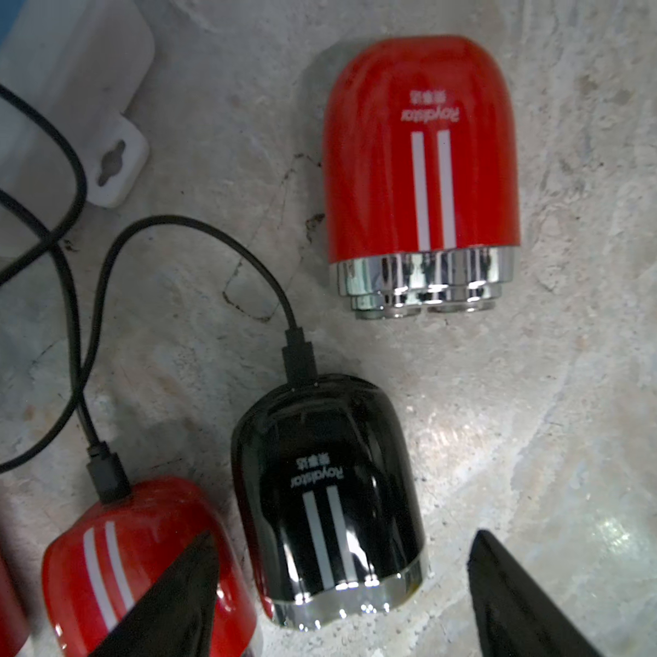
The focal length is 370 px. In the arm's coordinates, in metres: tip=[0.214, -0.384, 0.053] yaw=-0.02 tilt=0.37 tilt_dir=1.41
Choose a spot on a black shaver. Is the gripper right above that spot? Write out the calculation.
Black shaver: at (322, 471)
Where the gripper would land: (342, 531)
Error right in the image ~ -0.005 m
Error up in the image ~ 0.014 m
Image right, in the arm's axes = (cos(yaw), sin(yaw)) = (cos(-0.02), sin(-0.02)) = (1.000, -0.020)
Image up, in the arm's axes = (-sin(yaw), cos(yaw)) = (0.020, 1.000)
Move = error right * image right + error up * image up = -0.005 * (1.000, -0.020) + 0.014 * (0.020, 1.000) = (-0.005, 0.014) m
Goal = tip + move = (0.214, -0.384) + (-0.005, 0.014) = (0.209, -0.370) m
Distance to move = sqrt((-0.005)**2 + 0.014**2) = 0.015 m
Lined up (within 0.02 m)? 0.015 < 0.02, so yes
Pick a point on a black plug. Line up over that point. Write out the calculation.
Black plug: at (103, 466)
Where the gripper would land: (342, 531)
Error right in the image ~ -0.074 m
Error up in the image ~ 0.010 m
Image right, in the arm's axes = (cos(yaw), sin(yaw)) = (cos(-0.02), sin(-0.02)) = (1.000, -0.020)
Image up, in the arm's axes = (-sin(yaw), cos(yaw)) = (0.020, 1.000)
Move = error right * image right + error up * image up = -0.074 * (1.000, -0.020) + 0.010 * (0.020, 1.000) = (-0.074, 0.011) m
Goal = tip + move = (0.214, -0.384) + (-0.074, 0.011) = (0.140, -0.373) m
Distance to move = sqrt((-0.074)**2 + 0.011**2) = 0.075 m
Lined up to begin with (within 0.02 m)? 0.075 >= 0.02, so no
